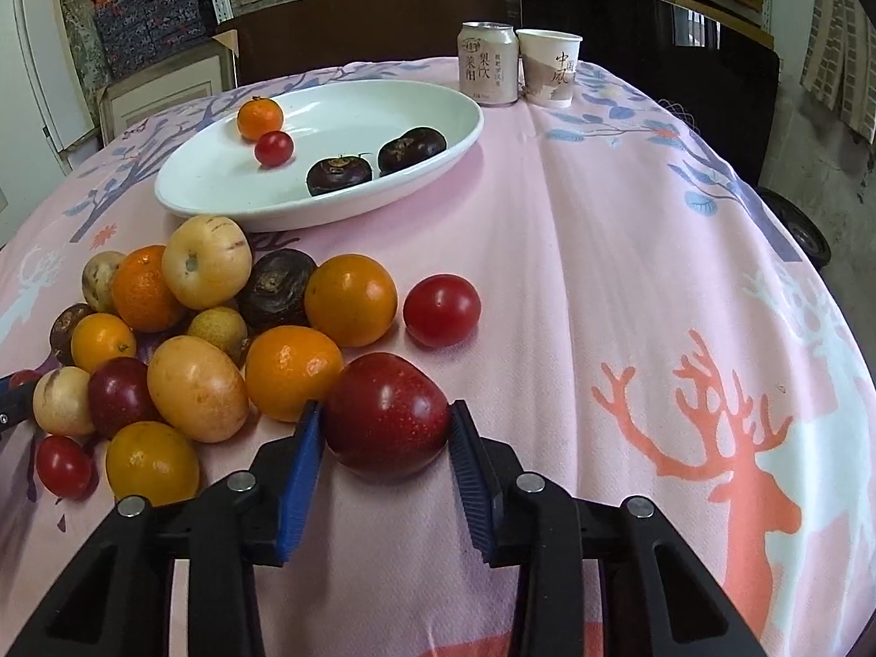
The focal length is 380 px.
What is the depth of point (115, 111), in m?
1.009
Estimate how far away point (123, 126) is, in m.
1.044
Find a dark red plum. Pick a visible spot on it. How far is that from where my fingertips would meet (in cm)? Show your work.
Where the fingertips would meet: pixel (390, 419), depth ≈ 12.9 cm
Dark red plum: pixel (386, 414), depth ≈ 10.5 cm
Ahead = object depth − fingertip depth = 10.5 − 12.9 = -2.4 cm
Right of the fingertips ≈ -0.1 cm
Down from the fingertips ≈ -0.8 cm
Distance = √(ahead² + right² + down²) = √((-2.4)² + (-0.1)² + (-0.8)²) = 2.5 cm
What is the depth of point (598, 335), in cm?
14.6
